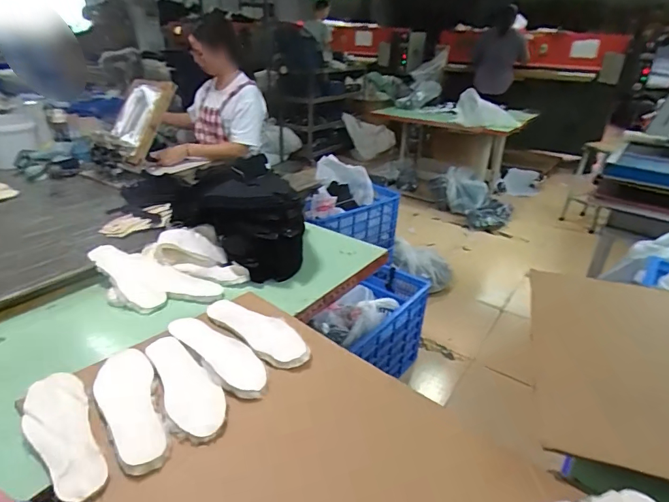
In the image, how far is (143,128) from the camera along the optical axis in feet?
5.399

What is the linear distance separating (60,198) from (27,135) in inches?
16.53

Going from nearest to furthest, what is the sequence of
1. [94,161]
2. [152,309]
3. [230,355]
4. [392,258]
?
[230,355]
[152,309]
[94,161]
[392,258]

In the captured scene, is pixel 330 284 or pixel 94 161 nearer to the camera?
pixel 330 284

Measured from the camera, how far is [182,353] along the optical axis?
2.807 ft

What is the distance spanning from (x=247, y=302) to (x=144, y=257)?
29.8cm

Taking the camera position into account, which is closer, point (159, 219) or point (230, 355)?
point (230, 355)

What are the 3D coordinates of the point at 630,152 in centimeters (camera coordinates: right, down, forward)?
(115.8, -38.5, 166.2)

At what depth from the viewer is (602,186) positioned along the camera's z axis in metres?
1.650

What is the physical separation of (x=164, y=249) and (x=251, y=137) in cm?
93.9

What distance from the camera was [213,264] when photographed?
43.24 inches

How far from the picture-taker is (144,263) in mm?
1049

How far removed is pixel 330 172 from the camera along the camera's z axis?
7.283 feet

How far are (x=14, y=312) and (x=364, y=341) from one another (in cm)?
96.9

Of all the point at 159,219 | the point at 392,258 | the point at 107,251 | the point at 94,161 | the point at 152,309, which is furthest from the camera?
the point at 392,258

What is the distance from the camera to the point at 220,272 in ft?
3.567

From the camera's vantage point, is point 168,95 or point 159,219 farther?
point 168,95

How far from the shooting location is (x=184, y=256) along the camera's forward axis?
1.082 metres

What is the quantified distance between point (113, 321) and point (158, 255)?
7.30 inches

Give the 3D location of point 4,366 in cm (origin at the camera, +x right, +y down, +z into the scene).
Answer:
(-66.9, 23.4, 86.1)

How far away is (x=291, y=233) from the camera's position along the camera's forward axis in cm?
105.8

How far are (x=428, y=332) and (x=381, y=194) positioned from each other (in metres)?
0.811

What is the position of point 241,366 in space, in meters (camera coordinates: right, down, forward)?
(-0.177, 0.219, 0.807)
